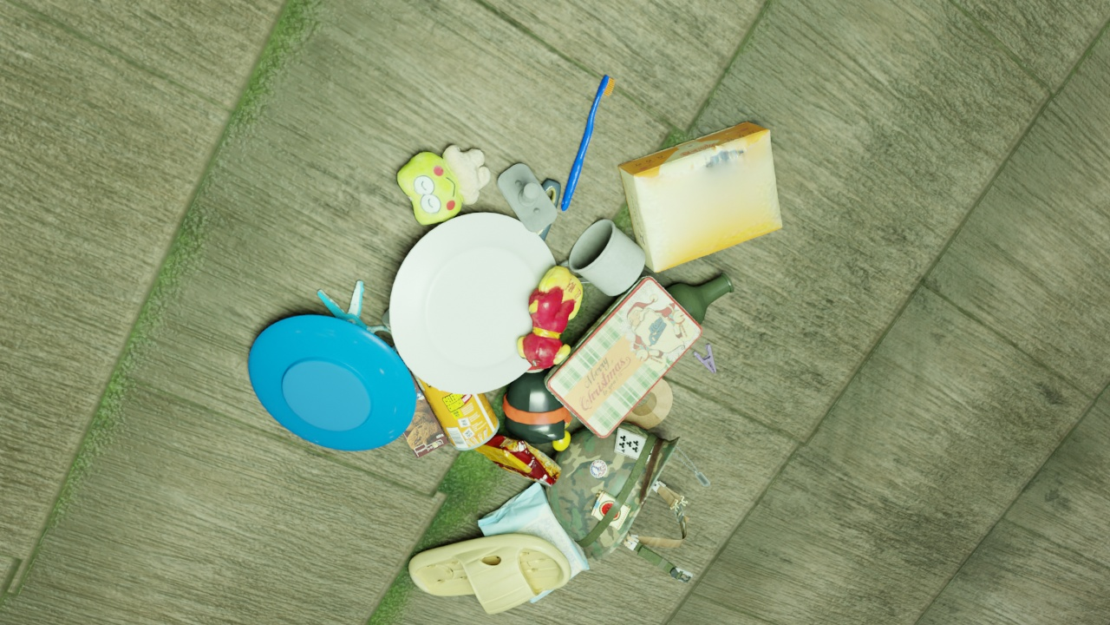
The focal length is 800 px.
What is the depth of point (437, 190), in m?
0.98
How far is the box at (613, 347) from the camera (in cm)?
106.8
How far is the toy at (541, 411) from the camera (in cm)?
112.1
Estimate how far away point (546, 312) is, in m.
1.00
